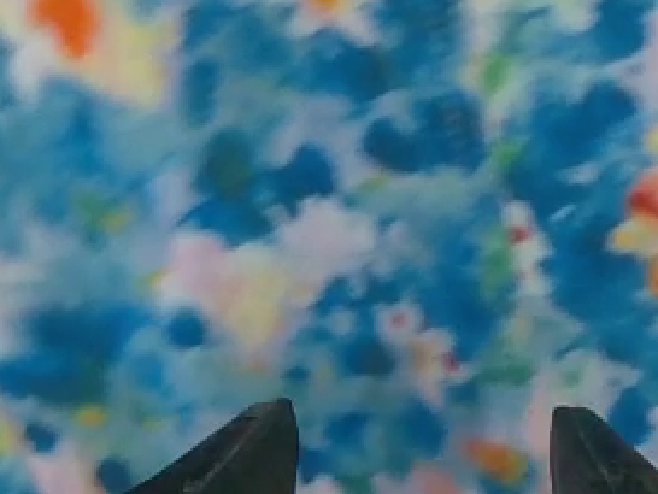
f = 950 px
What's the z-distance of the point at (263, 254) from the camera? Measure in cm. roughly 18 centimeters
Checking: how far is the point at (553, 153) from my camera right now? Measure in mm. roughly 169 millimeters
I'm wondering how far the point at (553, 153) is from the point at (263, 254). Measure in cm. roughly 6 centimeters
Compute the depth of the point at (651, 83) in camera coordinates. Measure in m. roughly 0.17 meters
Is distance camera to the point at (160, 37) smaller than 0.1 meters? nope
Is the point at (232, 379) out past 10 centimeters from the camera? yep
